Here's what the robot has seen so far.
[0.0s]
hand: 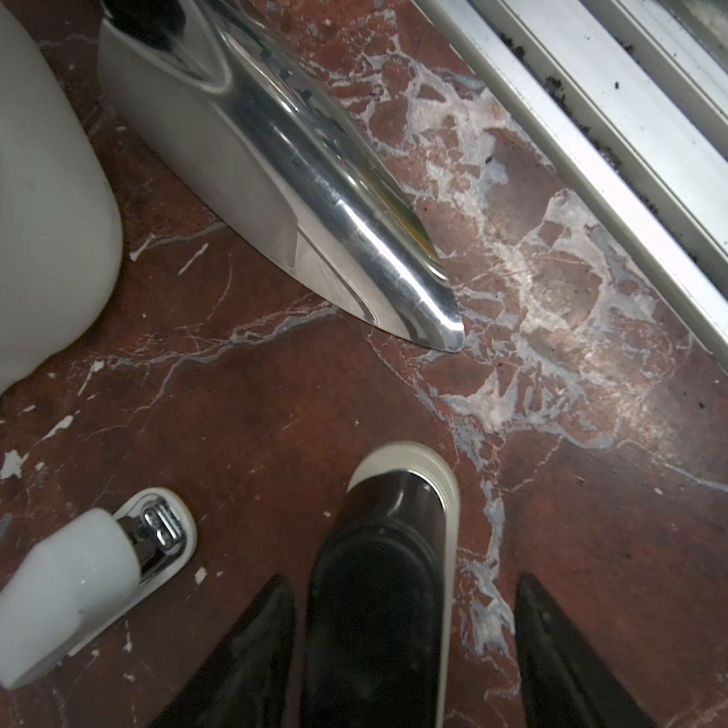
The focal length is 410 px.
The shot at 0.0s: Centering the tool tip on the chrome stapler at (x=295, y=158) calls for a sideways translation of 3.5 centimetres left.
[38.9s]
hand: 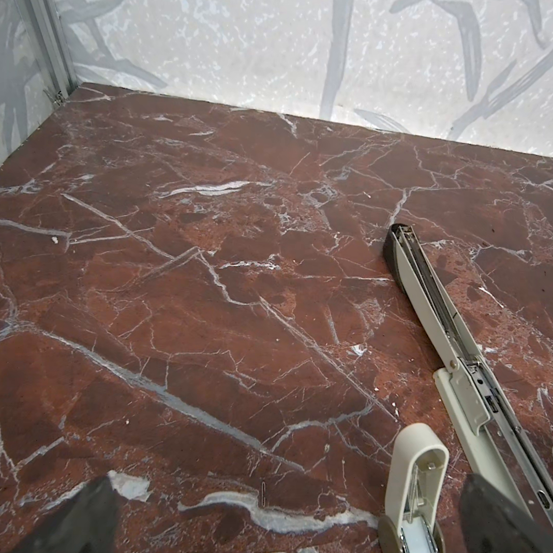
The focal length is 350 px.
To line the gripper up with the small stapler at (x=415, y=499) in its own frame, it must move 8.5 centimetres down.
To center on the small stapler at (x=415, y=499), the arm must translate right.
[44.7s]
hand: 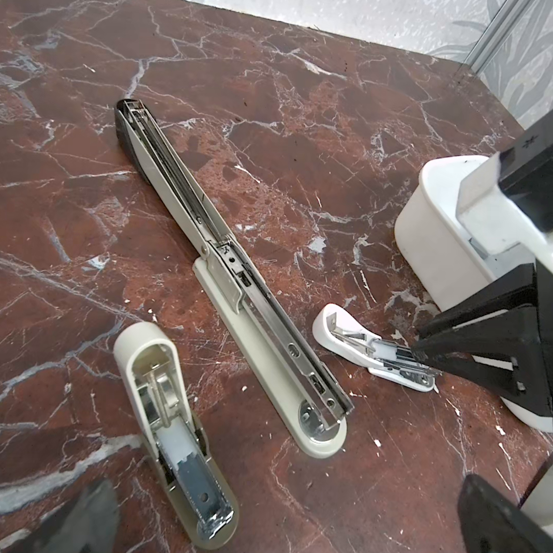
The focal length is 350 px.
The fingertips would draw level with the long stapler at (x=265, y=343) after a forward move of 13.5 centimetres.
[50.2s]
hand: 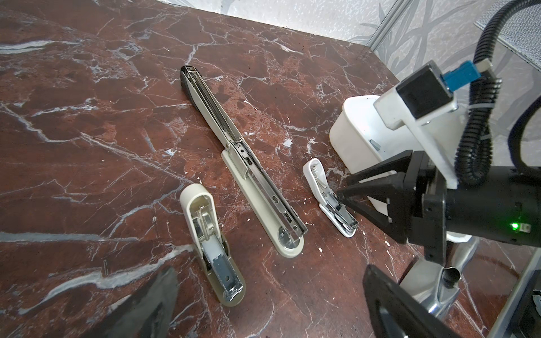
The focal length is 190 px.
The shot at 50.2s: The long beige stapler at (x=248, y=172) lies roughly 14.9 centimetres from the fingertips.
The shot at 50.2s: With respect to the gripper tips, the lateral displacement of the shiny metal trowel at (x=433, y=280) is 21.6 centimetres right.
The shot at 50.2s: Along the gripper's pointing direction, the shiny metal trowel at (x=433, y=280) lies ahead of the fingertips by 9.6 centimetres.
